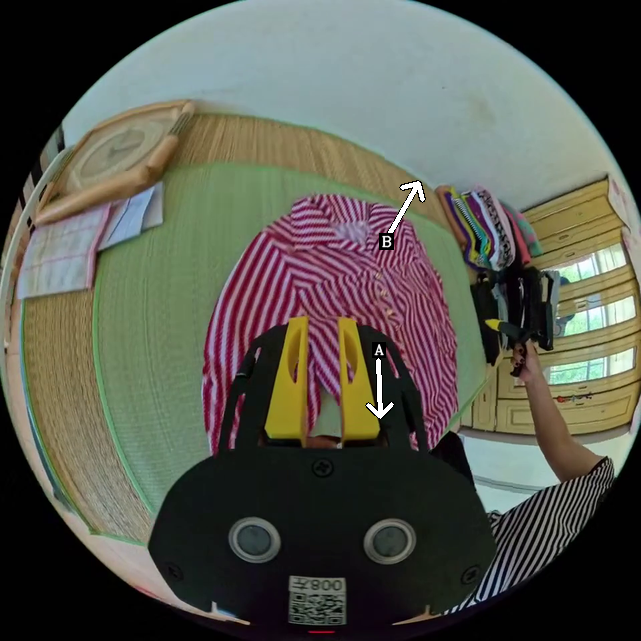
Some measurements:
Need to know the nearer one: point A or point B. point A
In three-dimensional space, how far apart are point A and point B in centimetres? 99.1
